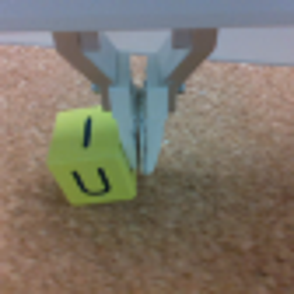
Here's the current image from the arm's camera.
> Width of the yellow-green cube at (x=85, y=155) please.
0.032 m
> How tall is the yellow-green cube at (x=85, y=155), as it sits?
0.041 m
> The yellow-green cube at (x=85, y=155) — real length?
0.047 m
